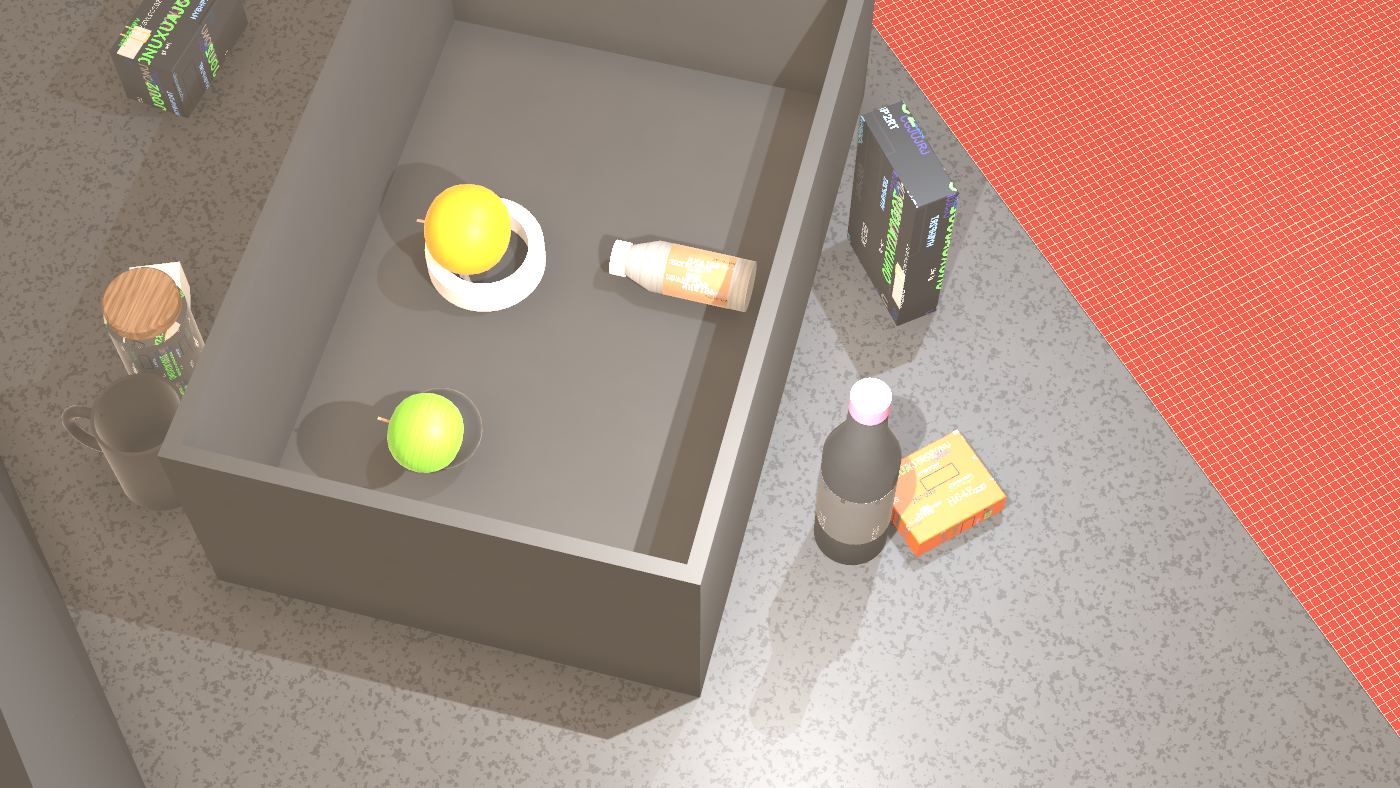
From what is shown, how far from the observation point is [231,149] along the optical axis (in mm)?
1906

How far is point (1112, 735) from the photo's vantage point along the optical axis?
64.68 inches

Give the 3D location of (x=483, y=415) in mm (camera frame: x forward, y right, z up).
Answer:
(1773, -181, -18)

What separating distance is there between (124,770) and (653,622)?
0.39 meters

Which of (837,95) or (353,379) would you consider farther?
(353,379)

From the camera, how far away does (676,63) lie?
1.95m

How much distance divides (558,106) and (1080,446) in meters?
0.56

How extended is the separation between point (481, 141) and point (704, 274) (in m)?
0.26

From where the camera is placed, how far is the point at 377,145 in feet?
5.98

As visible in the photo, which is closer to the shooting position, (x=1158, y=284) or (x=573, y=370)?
(x=573, y=370)

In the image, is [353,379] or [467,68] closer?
[353,379]

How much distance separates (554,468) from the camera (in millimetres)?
1750

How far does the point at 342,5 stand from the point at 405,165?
0.646 ft

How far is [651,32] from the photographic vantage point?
1.91m

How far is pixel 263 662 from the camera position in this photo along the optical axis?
5.483 ft

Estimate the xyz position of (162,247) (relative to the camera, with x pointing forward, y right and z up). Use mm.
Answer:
(1856, -471, 128)

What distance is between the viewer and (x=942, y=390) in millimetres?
1789
